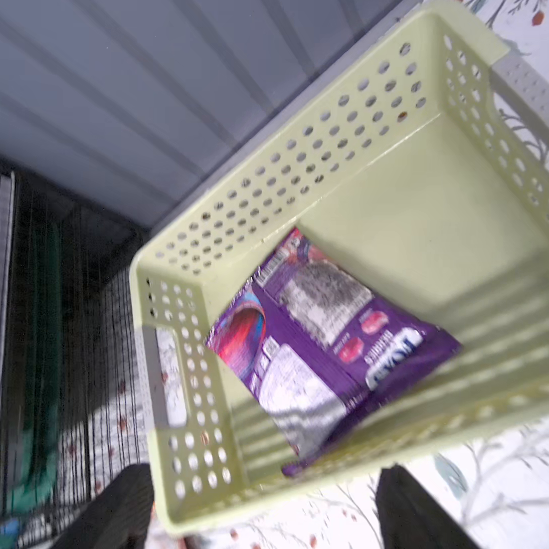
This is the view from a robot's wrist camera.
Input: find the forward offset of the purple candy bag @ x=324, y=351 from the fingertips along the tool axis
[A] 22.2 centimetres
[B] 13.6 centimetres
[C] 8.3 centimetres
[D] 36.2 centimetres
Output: [B]
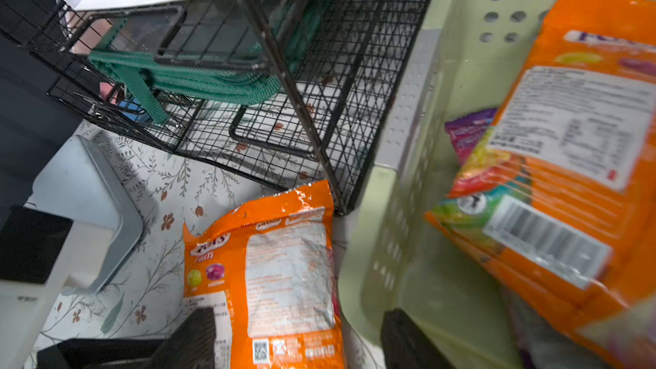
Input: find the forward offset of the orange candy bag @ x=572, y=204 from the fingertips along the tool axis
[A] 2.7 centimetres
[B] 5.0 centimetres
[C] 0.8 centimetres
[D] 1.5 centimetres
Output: [A]
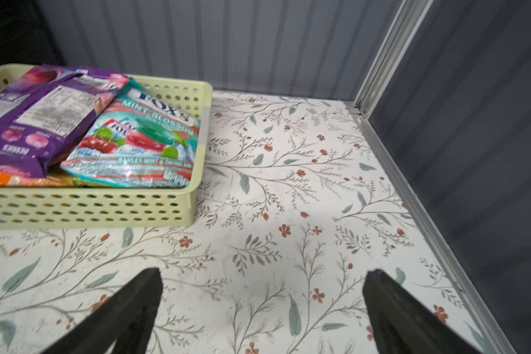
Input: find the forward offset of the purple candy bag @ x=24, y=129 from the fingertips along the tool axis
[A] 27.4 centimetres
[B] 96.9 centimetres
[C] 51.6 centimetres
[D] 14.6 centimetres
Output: [D]
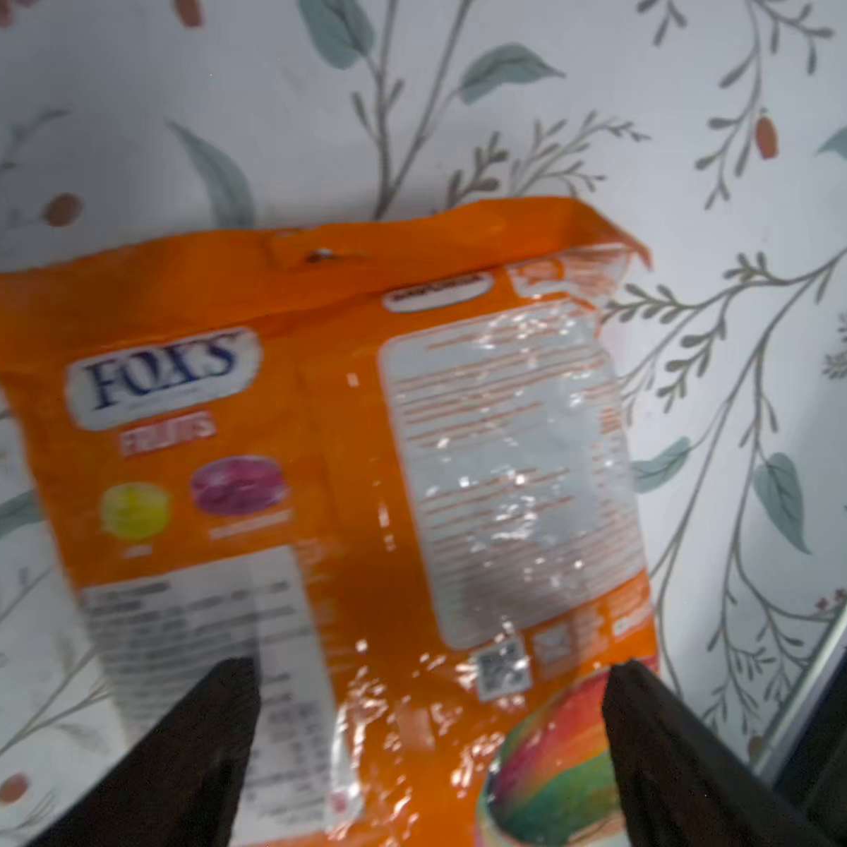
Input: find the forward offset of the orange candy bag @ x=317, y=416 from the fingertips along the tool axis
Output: 2.0 centimetres.
